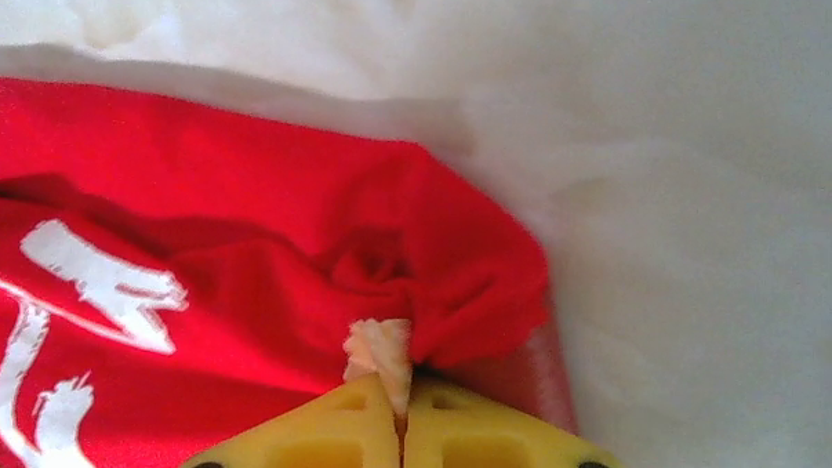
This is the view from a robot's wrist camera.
Shift the hand to face the red cloth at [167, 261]: how much over and up or down?
(1) right 4 cm, then up 2 cm
(2) left 4 cm, then up 2 cm
(2)
How much does the wrist need to advance for the fingertips to be even with the red cloth?
(1) 2 cm
(2) 8 cm
(3) 4 cm
(1)
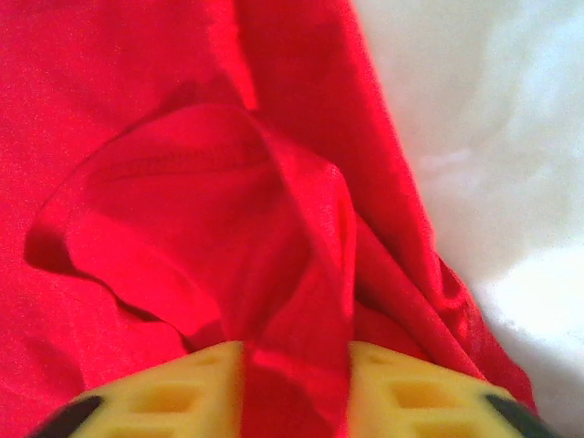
Shift the hand to face the red cloth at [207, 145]: how much over and up or down?
(1) right 3 cm, then up 4 cm
(2) right 3 cm, then down 4 cm
(3) left 3 cm, then down 4 cm
(4) left 3 cm, then up 4 cm
(4)
How much does the wrist need to advance for the fingertips to be even with the red cloth?
(1) 5 cm
(2) 3 cm
(1)
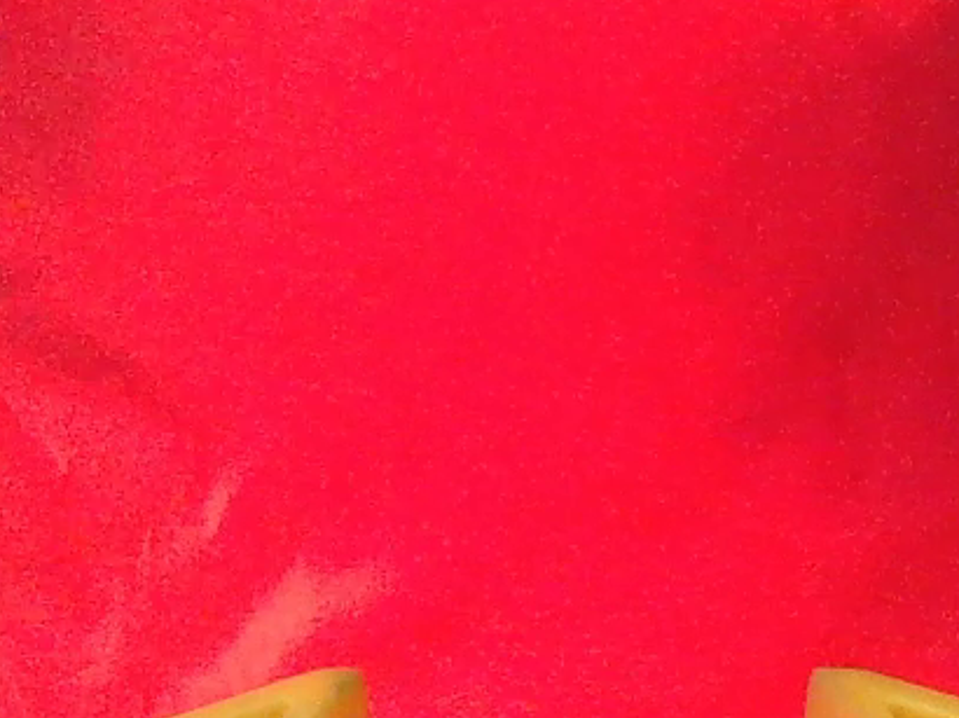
Shift the hand to face the red cloth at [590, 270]: how much over and up or down? Roughly is fine.
Right 0 cm, then up 1 cm.
How much does the wrist need to advance for the fingertips to be even with the red cloth?
(1) 11 cm
(2) 22 cm
(3) 46 cm
(1)
